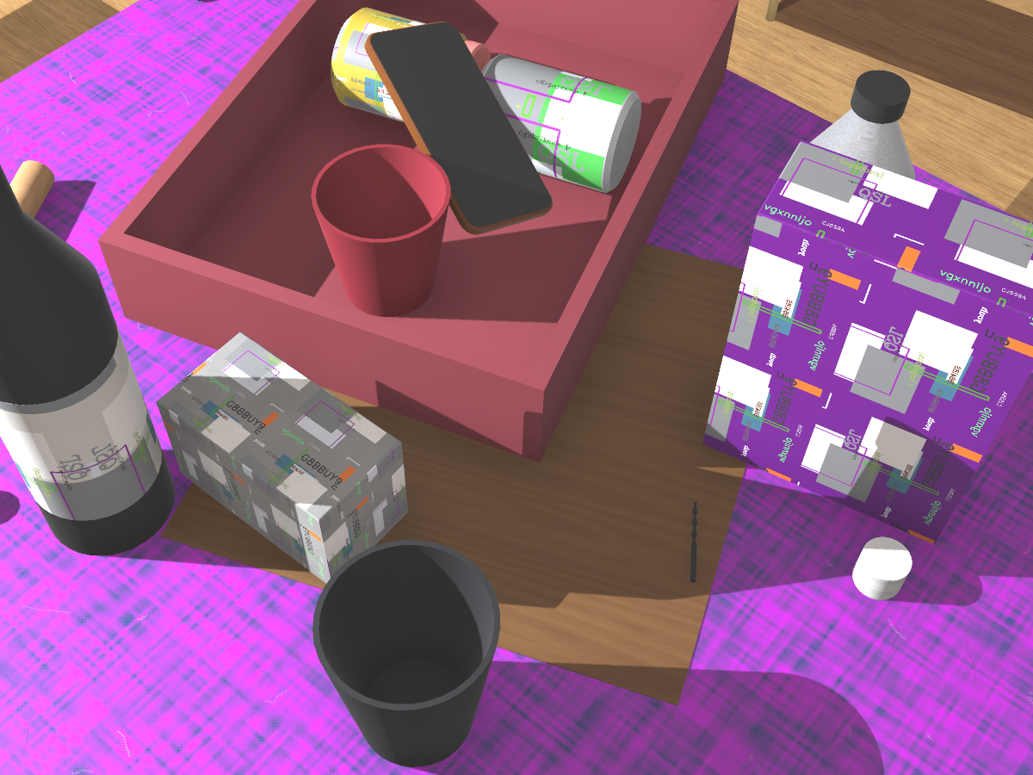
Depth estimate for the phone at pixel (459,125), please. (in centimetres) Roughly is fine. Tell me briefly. 86 cm, roughly.
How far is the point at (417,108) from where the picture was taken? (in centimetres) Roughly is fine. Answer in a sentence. I'd say 85 cm.
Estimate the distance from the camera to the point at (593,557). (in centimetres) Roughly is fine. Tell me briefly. 75 cm from the camera.
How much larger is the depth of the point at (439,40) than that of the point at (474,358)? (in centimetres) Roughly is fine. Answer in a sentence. The point at (439,40) is farther by 14 cm.
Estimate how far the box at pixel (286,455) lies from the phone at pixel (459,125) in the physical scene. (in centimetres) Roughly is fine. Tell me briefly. Somewhere around 28 cm.
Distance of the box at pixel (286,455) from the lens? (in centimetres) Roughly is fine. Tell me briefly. Looks like 70 cm.
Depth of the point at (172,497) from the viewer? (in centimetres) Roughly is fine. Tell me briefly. Close to 77 cm.
